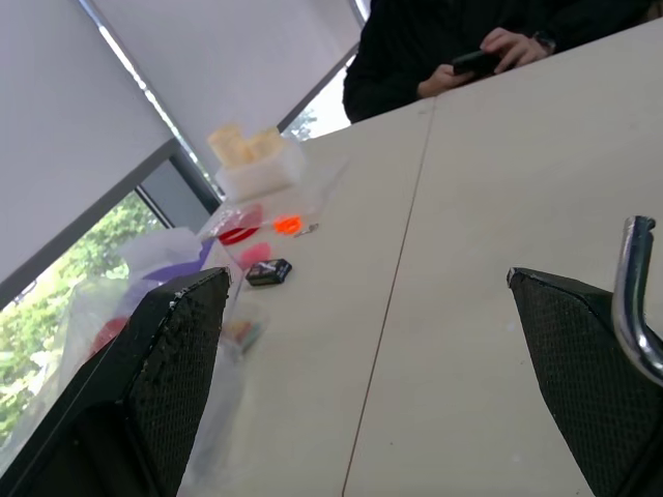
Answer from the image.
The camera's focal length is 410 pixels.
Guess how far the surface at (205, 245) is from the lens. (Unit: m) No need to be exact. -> 0.40 m
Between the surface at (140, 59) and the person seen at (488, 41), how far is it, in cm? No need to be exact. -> 72 cm
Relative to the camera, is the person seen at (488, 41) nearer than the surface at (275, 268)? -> no
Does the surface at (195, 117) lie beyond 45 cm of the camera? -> yes
